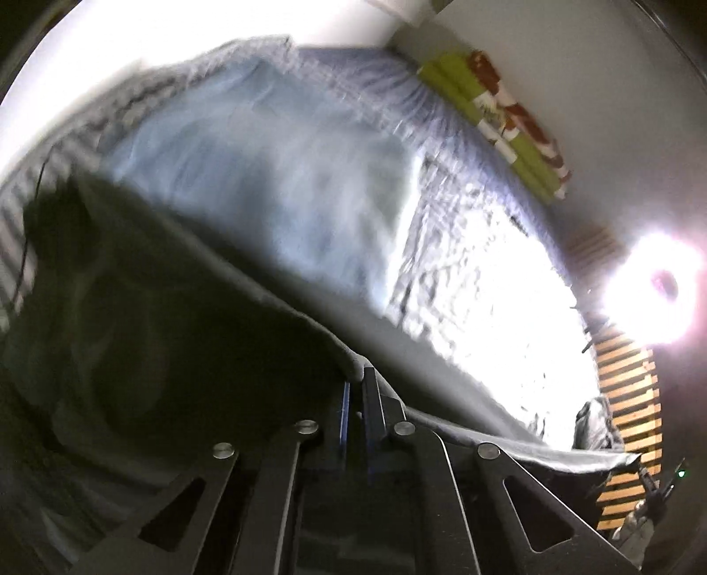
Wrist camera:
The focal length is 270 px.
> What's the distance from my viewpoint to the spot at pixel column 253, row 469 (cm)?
6.1 centimetres
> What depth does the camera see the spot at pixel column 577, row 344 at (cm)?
57.7 centimetres
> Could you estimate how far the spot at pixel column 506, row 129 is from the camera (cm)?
88.2 centimetres
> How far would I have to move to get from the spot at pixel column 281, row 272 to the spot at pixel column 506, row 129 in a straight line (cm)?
125.9 centimetres
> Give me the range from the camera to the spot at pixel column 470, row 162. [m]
0.592 metres
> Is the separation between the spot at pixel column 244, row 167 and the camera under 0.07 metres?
no
